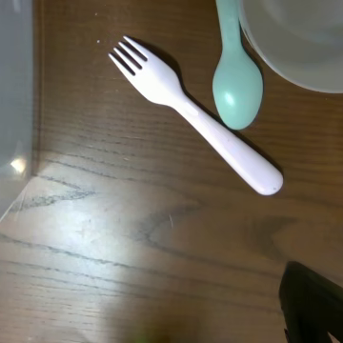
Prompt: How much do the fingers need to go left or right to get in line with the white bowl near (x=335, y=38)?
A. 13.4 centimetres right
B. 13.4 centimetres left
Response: A

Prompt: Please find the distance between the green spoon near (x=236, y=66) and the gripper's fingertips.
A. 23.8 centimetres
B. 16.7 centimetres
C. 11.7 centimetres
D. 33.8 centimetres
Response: B

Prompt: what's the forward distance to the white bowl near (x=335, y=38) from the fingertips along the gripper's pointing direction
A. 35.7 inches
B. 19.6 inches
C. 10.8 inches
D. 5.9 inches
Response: D

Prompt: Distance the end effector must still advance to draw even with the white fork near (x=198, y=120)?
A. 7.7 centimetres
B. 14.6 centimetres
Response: B

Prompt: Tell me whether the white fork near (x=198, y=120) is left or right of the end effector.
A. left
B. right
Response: B

